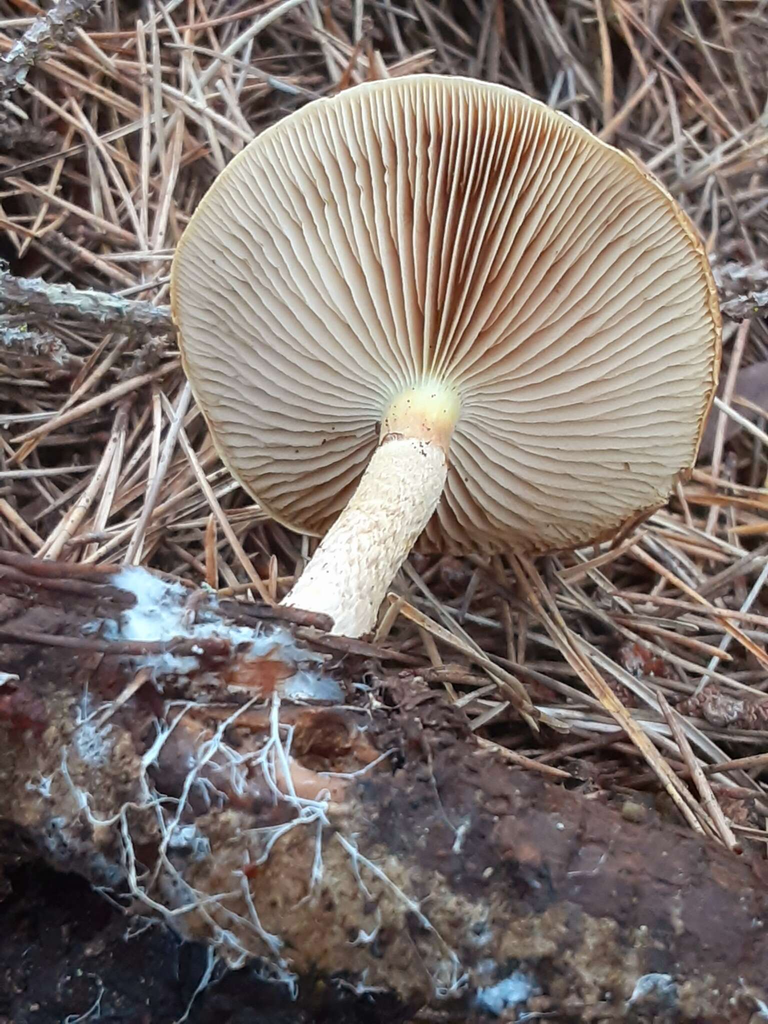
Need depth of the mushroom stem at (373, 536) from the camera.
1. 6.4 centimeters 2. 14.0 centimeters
2.
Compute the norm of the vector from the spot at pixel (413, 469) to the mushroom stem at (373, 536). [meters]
0.012 meters
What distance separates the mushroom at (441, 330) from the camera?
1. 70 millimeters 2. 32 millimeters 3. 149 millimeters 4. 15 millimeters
3.
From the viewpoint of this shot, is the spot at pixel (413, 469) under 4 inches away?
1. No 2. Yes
1.
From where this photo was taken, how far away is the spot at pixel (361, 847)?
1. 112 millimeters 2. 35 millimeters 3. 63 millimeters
1.
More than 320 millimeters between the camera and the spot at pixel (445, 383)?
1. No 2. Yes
1.
